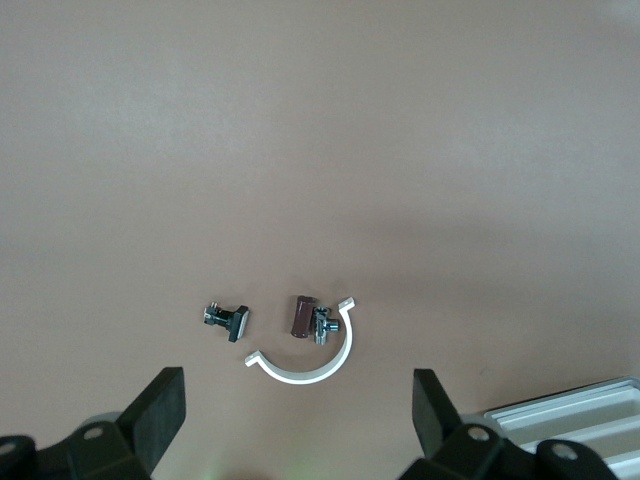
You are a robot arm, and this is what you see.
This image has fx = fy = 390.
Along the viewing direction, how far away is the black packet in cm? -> not in the image
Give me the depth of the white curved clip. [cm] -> 62 cm
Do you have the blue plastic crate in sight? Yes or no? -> no
